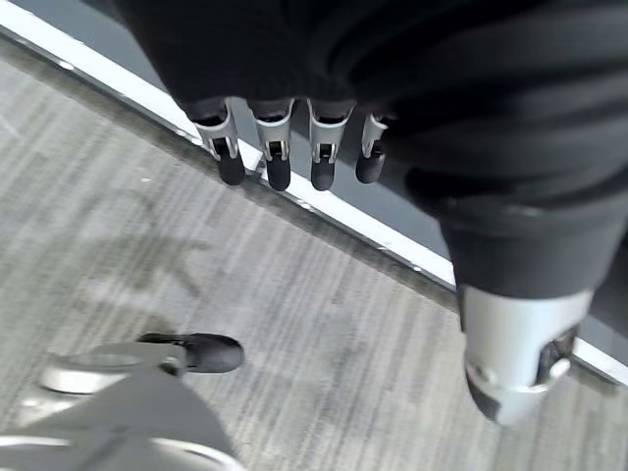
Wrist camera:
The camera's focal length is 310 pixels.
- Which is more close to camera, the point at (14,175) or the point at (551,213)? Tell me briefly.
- Pretty sure it's the point at (551,213).
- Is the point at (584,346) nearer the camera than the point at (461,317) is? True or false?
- false
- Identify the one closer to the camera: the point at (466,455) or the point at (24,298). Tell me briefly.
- The point at (24,298), by the look of it.
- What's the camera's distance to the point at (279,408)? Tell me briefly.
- Maybe 591 millimeters.
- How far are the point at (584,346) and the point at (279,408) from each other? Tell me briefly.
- Roughly 660 millimeters in a straight line.
